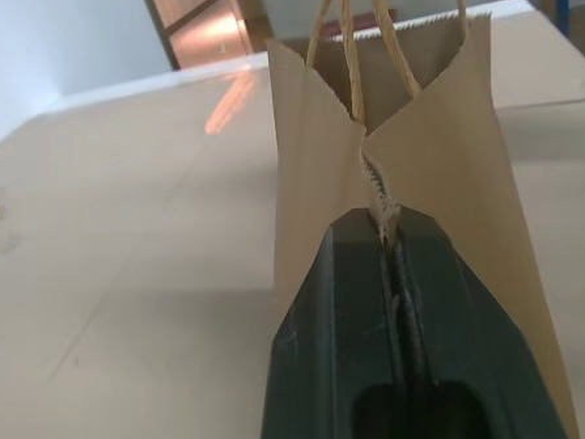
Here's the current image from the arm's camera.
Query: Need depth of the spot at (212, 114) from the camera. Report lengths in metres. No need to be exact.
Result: ~0.63 m.
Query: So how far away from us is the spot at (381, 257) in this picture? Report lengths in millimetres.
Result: ~71 mm.
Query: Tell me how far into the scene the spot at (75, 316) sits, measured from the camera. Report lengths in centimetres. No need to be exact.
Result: ~35 cm.
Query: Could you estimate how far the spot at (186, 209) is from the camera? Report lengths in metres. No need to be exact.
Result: ~0.43 m.
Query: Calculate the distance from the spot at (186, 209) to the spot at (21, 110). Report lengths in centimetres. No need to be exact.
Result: ~55 cm.
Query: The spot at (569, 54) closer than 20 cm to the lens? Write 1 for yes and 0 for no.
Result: 0
